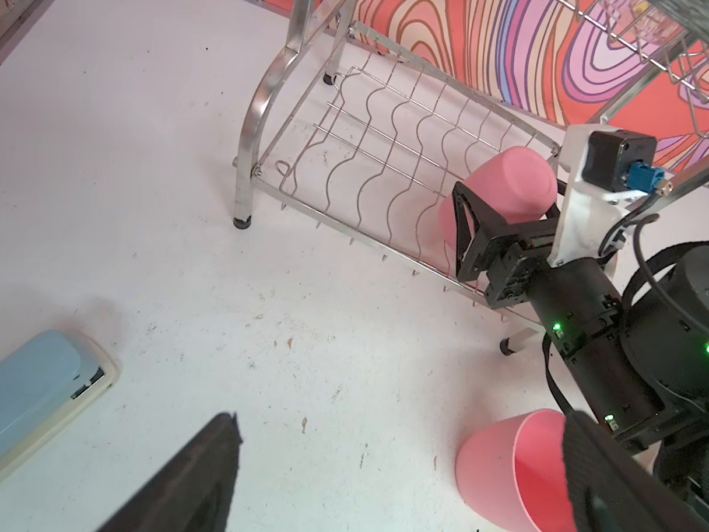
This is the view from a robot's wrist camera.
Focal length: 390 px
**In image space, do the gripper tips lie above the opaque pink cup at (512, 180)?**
no

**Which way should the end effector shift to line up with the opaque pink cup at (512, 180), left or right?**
right

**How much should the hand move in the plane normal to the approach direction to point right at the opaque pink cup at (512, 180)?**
right: 9.8 cm / down: 3.7 cm

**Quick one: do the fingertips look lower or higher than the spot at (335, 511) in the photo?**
higher

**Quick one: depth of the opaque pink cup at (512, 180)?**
33.2 cm

